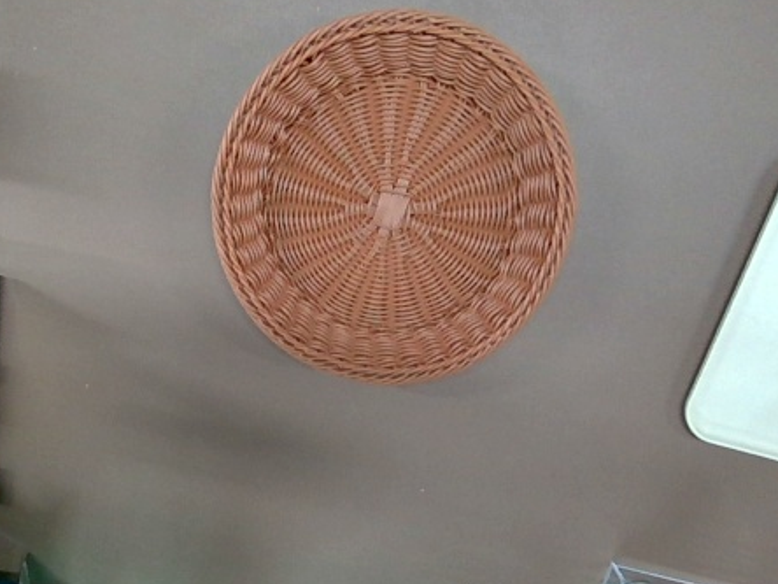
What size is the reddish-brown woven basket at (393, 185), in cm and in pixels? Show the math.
True size ≈ 29.0 cm
Opposite edges: (335, 372), (453, 18)
Size in the image = √((453 - 335)² + (372 - 18)²) = 373 px
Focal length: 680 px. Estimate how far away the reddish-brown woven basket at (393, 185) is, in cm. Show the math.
Distance from the camera = focal length · true size / size in the image = 680 · 29.0 / 373 = 52.9 cm
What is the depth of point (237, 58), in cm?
57.8
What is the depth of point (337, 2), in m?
0.56
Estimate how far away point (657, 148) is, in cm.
56.9
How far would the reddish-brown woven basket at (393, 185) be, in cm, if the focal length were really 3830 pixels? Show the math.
Distance from the camera = focal length · true size / size in the image = 3830 · 29.0 / 373 = 297.8 cm
